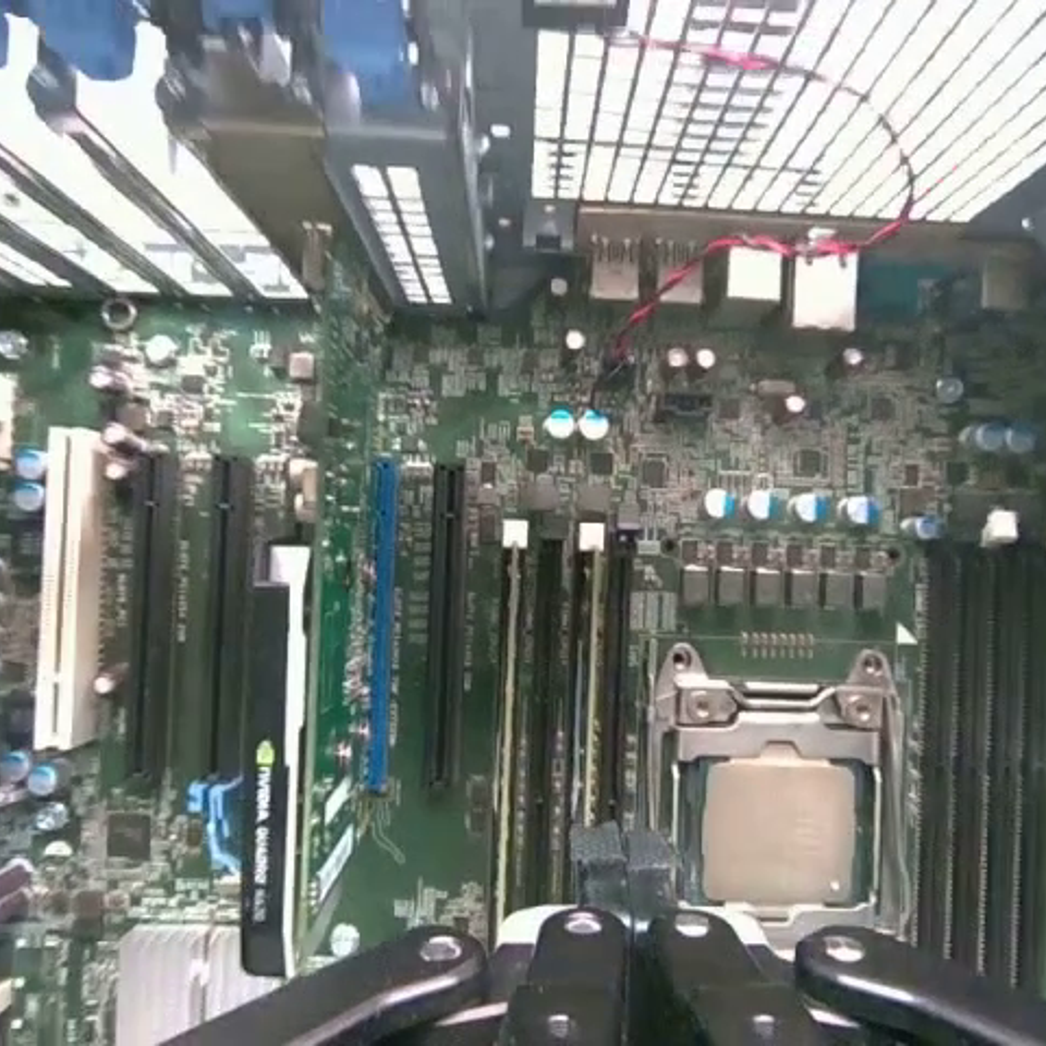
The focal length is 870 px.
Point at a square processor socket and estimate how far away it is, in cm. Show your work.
Position in the image: (779, 829)
Opposite edges: (702, 831), (857, 831)
Size in the image = 857 − 702 = 155 px
Real size ≈ 4.4 cm
Depth = focal length × real size ÷ size in the image = 870 × 4.4 ÷ 155 = 24.7 cm
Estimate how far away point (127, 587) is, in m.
0.241
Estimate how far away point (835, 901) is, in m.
0.244
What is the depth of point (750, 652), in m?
0.250
